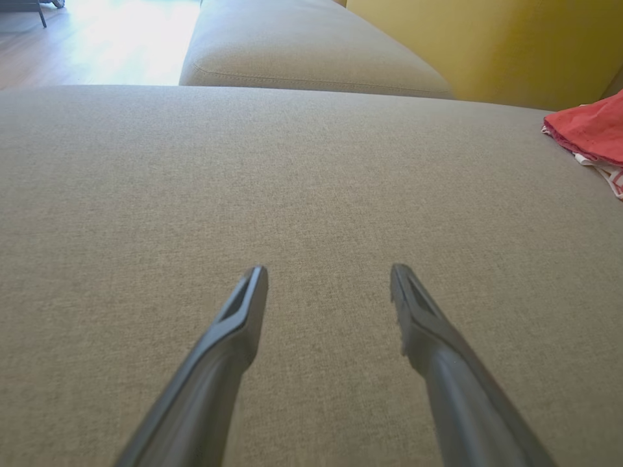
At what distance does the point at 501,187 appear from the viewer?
0.270 metres

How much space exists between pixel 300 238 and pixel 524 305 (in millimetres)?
146

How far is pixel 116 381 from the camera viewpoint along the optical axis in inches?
5.36

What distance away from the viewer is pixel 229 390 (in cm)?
7.3

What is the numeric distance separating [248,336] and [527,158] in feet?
1.160

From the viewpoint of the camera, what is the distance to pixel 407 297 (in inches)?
3.37

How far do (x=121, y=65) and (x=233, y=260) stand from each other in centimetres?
170.4

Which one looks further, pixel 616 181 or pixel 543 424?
pixel 616 181

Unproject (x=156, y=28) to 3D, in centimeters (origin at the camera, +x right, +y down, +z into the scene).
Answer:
(-96.3, -127.5, 201.7)

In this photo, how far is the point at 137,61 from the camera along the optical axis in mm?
1518

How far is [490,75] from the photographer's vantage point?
641mm

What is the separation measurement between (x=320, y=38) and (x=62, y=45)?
161.6cm

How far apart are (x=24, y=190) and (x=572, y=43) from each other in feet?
2.799

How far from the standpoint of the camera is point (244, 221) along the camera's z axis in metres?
0.207

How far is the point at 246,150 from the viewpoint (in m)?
0.267

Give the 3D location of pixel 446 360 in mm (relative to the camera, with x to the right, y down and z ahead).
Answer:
(29, 28, 66)

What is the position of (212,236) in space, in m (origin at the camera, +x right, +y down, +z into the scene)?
(-0.060, 0.002, 0.195)

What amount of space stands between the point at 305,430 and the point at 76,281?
5.39 inches

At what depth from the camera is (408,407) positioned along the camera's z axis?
144 millimetres

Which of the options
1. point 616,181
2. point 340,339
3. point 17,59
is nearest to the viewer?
point 340,339

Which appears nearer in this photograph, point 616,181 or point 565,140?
point 616,181

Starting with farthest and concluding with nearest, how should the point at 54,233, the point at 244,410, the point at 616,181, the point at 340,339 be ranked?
the point at 616,181
the point at 54,233
the point at 340,339
the point at 244,410

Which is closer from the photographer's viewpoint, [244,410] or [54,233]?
[244,410]
